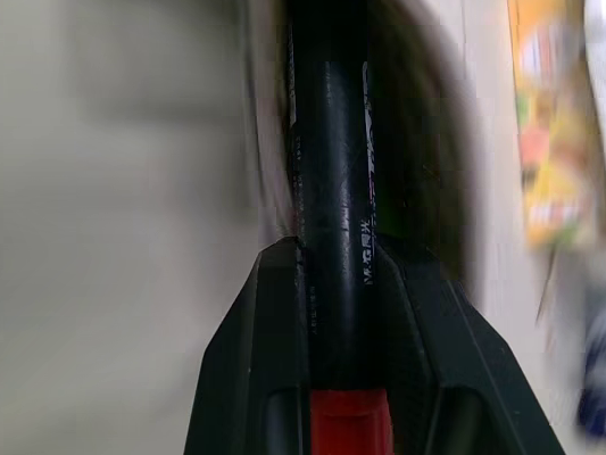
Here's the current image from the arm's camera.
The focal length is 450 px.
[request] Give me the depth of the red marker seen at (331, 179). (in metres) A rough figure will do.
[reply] 0.09 m
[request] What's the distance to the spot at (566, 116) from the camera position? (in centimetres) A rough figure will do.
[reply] 34 cm
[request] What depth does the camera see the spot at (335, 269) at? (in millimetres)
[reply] 86 mm
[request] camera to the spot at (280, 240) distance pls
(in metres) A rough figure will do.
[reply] 0.10 m
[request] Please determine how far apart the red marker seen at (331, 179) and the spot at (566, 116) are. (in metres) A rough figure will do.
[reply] 0.33 m
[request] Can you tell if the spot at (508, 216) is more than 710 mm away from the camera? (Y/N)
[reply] N
